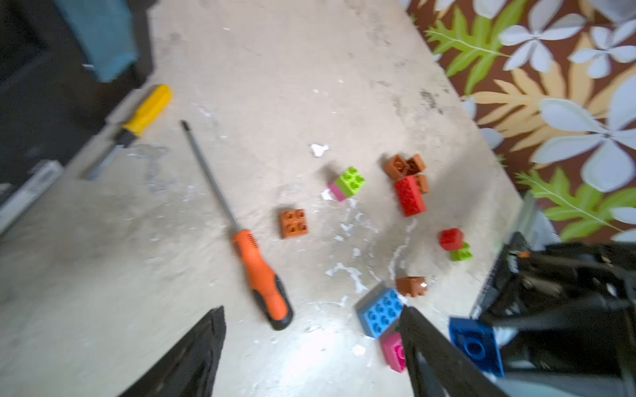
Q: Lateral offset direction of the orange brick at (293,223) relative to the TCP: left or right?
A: left
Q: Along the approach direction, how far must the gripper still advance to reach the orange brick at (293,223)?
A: 6.9 inches
